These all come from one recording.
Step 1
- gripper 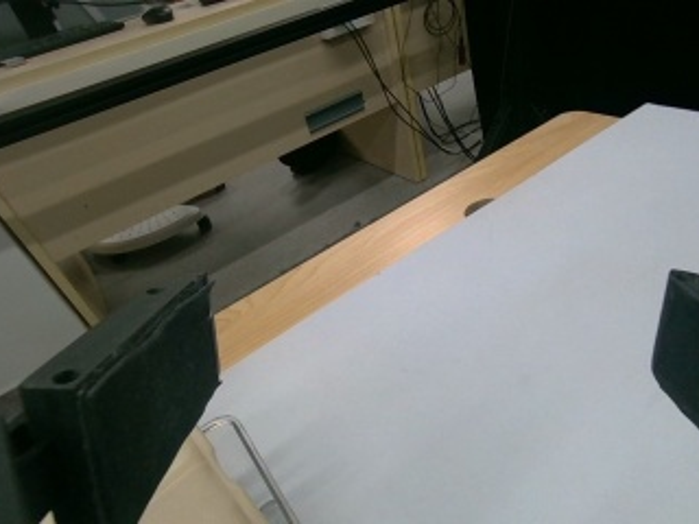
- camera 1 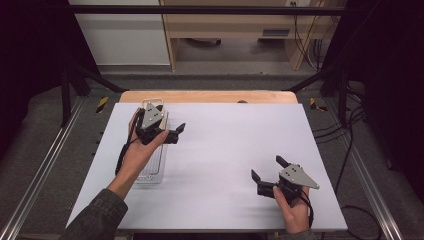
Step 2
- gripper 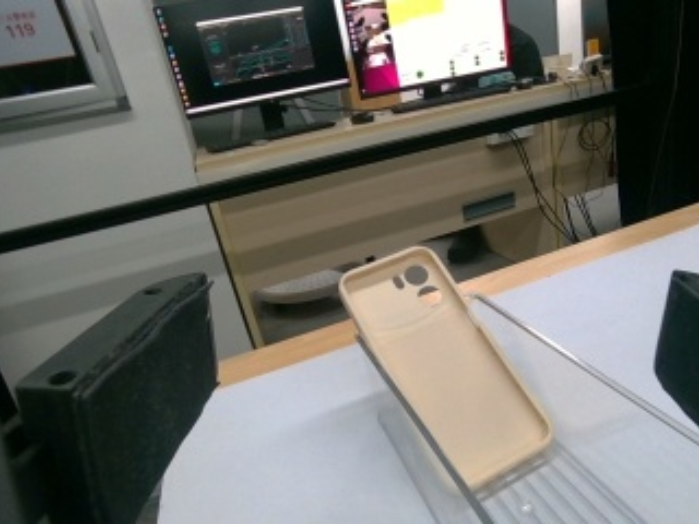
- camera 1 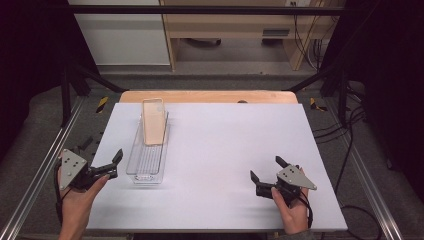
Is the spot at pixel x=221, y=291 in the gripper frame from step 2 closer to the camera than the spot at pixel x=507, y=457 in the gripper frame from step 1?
no
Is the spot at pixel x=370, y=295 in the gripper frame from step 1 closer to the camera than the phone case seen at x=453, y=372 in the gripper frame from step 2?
no
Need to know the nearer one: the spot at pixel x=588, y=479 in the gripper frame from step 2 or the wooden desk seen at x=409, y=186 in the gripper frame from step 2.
spot at pixel x=588, y=479 in the gripper frame from step 2
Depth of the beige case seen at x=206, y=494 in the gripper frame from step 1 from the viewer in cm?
20.6
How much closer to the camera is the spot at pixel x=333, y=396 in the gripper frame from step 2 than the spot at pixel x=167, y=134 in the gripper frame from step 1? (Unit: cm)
87.3
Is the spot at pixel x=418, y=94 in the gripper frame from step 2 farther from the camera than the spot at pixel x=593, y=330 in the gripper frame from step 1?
yes
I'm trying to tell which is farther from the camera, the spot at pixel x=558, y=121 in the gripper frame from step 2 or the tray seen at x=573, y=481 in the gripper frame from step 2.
spot at pixel x=558, y=121 in the gripper frame from step 2
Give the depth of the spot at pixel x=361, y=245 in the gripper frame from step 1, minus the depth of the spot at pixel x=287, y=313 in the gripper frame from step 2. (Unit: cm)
-159.7
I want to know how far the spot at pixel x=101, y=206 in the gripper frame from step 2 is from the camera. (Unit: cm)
132.1
